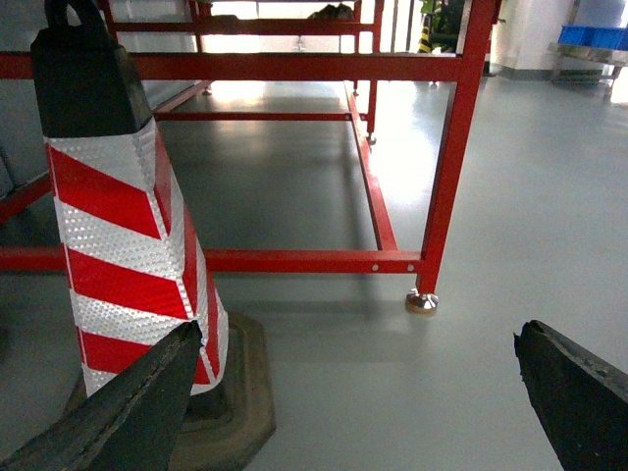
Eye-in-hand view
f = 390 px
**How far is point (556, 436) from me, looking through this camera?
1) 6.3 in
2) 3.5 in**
2) 3.5 in

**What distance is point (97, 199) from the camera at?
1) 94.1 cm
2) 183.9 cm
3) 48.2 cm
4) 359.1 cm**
3) 48.2 cm

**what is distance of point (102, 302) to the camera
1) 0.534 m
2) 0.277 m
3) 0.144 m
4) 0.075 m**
1) 0.534 m

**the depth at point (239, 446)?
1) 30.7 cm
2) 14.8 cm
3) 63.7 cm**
3) 63.7 cm

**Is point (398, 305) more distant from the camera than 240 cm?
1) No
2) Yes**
1) No

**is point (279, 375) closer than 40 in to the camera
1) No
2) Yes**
2) Yes

